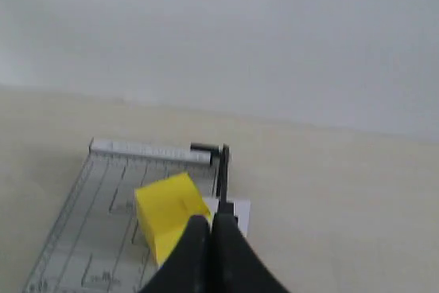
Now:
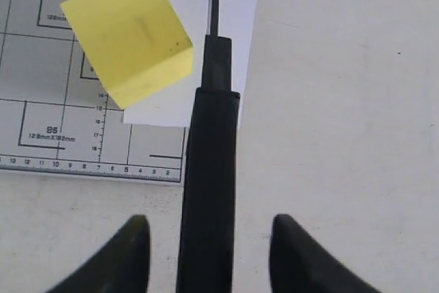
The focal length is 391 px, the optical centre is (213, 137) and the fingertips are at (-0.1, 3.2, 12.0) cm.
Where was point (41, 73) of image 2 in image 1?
[106, 239]
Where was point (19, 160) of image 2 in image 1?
out of view
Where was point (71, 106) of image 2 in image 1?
[122, 260]
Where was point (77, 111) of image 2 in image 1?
[126, 264]
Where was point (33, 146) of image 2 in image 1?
[91, 285]
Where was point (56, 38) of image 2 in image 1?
[119, 219]
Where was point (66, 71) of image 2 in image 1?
[123, 238]
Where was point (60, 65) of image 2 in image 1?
[119, 234]
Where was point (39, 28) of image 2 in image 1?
[109, 213]
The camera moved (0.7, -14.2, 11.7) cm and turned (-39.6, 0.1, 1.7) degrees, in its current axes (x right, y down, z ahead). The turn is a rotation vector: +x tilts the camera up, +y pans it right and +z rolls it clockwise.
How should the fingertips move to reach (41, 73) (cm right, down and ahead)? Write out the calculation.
Same point in image 1: (106, 239)
Lens distortion: small
With the camera's turn undone = (106, 239) rotated by (39.6, -0.1, -1.7) degrees = (97, -42)
Disparity in y = -42 - 73 = -115 px
Pixels from centre = -42 - 137 = -179 px
Depth = (focal length * move down - pixels from centre * move ahead) / disparity = (391 * (-14.2) - (-179) * 11.7) / (-115) = (-5552.2 - (-2094.3)) / (-115) = -3457.9 / (-115) = 30.1 cm
Right of the camera = (x - centre x) * depth / focal length = (41 - 213) * 30.1 / 391 = -13.2 cm
Down from the camera = (y - centre y) * depth / focal length = (73 - 137) * 30.1 / 391 = -4.9 cm
Offset = (right, down, depth) - fingertips = (-13.2, -4.9, 30.1) - (-0.1, 3.2, 12.0) = (-13.1, -8.1, 18.1) cm
Would the fingertips close on that exact spot? no
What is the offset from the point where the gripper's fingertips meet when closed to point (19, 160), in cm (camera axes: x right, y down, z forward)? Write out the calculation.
Same point in image 1: out of view, so can't triangulate
Depth: about 28.5 cm
Right of the camera = (x - centre x) * depth / focal length = (19 - 213) * 28.5 / 391 = -14.1 cm
Down from the camera = (y - centre y) * depth / focal length = (160 - 137) * 28.5 / 391 = 1.7 cm
Offset = (right, down, depth) - fingertips = (-14.1, 1.7, 28.5) - (-0.1, 3.2, 12.0) = (-14.0, -1.5, 16.5) cm
Would the fingertips close on that exact spot? no
